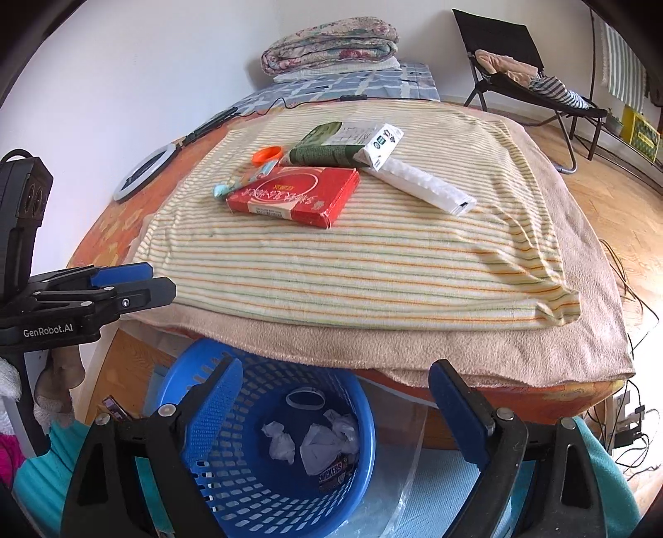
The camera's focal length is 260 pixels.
How far away does the blue basket at (223, 476) sit from the point where this was shot? Answer in centimeters.
25.9 centimetres.

How much distance separates the camera from the spot at (356, 266)? Answer in centimeters.
21.1 centimetres.

Which sits in front relative to the camera, the spot at (434, 296) or the spot at (390, 138)?
The spot at (434, 296).

how much further back is the spot at (250, 90) compared to the spot at (547, 279)
Answer in centimeters.
93.3 centimetres.

What distance is there between the spot at (372, 230) and the blue basket at (223, 476)? Answer in centimeters.
36.9 centimetres.

